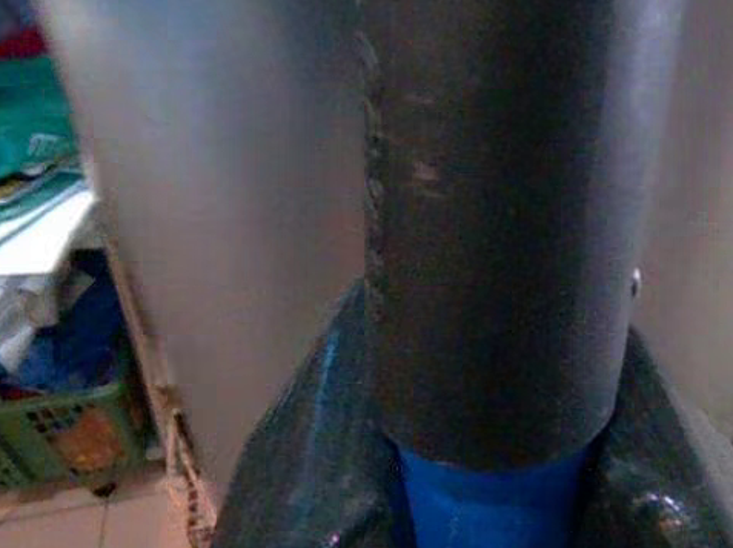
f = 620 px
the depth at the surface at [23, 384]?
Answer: ~30.7 inches
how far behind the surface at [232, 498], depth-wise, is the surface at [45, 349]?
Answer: ~28.0 inches
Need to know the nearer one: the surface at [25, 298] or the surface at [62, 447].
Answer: The surface at [25, 298]
